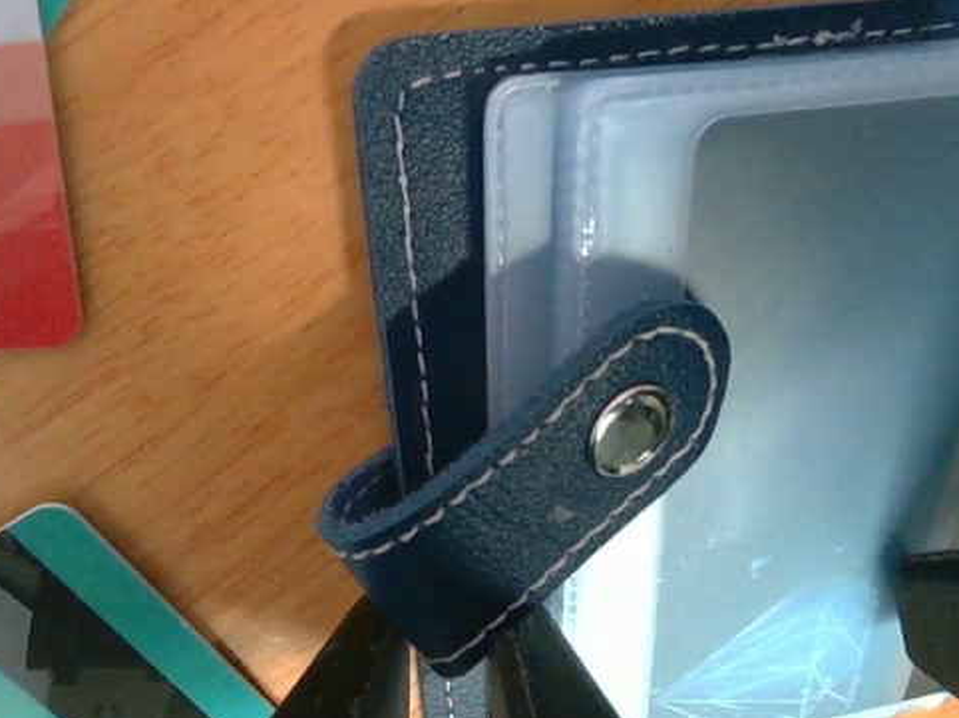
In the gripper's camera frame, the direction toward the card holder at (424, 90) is up.
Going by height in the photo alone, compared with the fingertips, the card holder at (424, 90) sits higher.
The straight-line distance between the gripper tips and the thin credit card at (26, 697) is 1.9 in.
